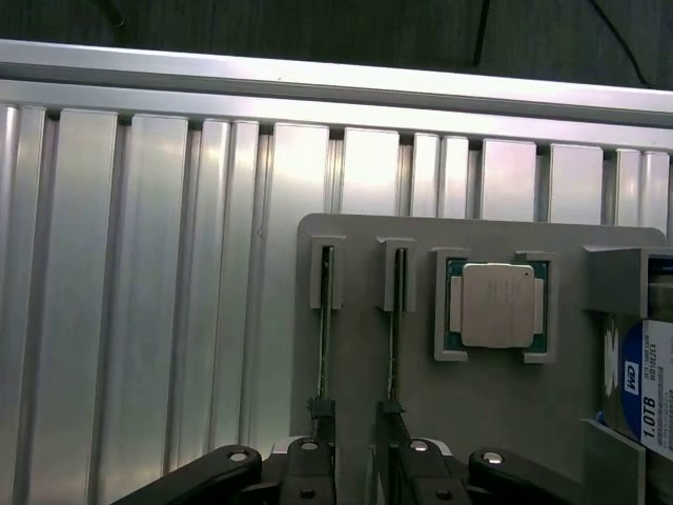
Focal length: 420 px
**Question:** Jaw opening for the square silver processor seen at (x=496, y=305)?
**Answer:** The square silver processor seen at (x=496, y=305): about 3.8 centimetres.

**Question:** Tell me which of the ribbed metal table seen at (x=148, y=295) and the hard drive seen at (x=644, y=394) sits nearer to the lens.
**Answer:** The hard drive is nearer the lens.

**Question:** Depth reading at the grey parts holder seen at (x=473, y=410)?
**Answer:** 22.2 centimetres from the camera.

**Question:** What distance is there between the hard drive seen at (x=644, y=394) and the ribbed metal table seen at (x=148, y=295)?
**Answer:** They're about 25.5 centimetres apart.

